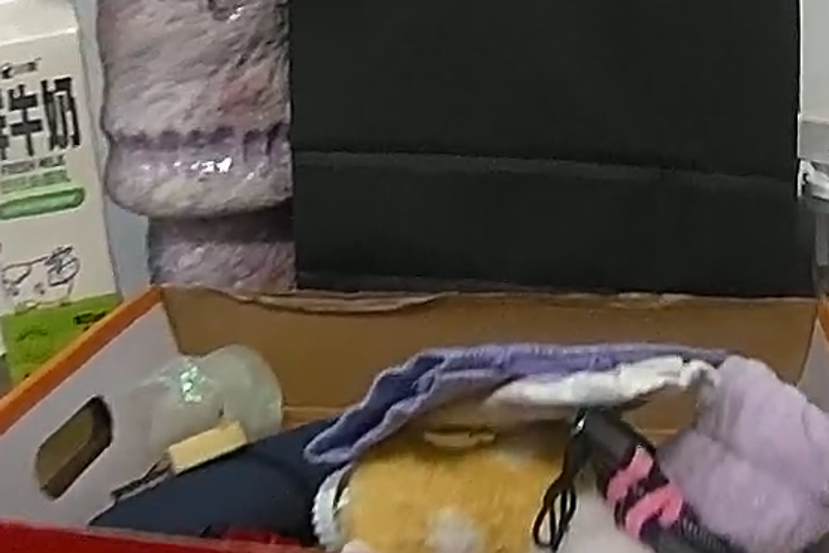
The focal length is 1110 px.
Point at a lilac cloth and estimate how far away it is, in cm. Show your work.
Position in the image: (765, 470)
Edge pixels: (717, 533), (810, 402)
Size in the image = √((810 - 717)² + (533 - 402)²) = 161 px
Real size ≈ 5.2 cm
Depth = focal length × real size / size in the image = 1110 × 5.2 / 161 = 35.9 cm
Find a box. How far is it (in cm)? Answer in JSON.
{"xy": [27, 106], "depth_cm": 54.9}
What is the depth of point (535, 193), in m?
0.52
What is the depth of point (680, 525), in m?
0.35
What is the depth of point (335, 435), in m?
0.39
